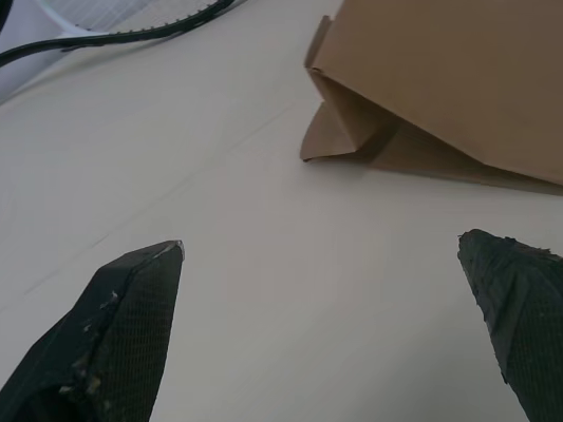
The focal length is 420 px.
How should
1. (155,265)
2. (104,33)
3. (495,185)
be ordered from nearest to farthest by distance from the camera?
(155,265)
(495,185)
(104,33)

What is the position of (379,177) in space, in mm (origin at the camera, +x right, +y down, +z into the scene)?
(57, -19, 245)

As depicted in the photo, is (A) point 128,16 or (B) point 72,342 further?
(A) point 128,16

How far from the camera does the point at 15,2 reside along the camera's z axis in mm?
479

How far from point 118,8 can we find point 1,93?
18.1 cm

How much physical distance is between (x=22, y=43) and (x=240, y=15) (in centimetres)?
25.7

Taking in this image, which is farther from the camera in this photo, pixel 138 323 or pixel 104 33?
pixel 104 33

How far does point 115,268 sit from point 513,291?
0.074 m

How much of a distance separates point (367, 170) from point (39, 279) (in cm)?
23.3

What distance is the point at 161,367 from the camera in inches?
3.39

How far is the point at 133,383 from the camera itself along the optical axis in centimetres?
7.0

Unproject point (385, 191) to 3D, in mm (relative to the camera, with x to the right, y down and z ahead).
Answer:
(58, -11, 236)

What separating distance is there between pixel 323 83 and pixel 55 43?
413 millimetres

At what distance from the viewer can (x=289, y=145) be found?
29.5cm

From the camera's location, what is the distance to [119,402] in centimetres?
6.6

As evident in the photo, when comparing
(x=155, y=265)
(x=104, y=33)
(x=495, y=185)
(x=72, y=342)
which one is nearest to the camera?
(x=72, y=342)

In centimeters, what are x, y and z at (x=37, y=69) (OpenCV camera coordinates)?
(-30.5, -17.8, 53.1)

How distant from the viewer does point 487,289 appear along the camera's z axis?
87mm

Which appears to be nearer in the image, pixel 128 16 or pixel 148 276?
pixel 148 276

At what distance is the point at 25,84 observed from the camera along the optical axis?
537mm

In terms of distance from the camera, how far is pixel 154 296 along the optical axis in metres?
0.082

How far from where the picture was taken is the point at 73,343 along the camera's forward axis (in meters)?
0.061

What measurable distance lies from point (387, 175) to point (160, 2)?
1.375 ft
